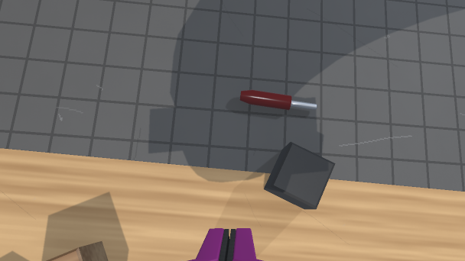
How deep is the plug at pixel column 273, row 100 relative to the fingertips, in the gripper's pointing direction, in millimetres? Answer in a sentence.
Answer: The forward offset of the plug at pixel column 273, row 100 from the gripper's fingertips along the gripper's pointing direction is 86 mm.
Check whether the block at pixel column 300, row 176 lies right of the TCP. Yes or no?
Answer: yes
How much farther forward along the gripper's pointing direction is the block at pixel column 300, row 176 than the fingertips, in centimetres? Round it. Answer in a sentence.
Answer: The along-axis distance from the fingertips to the block at pixel column 300, row 176 works out to 5 cm.
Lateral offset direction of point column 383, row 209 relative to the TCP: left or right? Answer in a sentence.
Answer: To center on point column 383, row 209, the arm must translate right.
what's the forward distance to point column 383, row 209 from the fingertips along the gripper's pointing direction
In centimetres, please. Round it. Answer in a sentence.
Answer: Along where the gripper points, the separation between its tips and point column 383, row 209 is 7 cm.
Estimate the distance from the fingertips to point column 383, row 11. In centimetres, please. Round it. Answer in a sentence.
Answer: The Euclidean distance from the gripper fingertips to point column 383, row 11 is 21 cm.
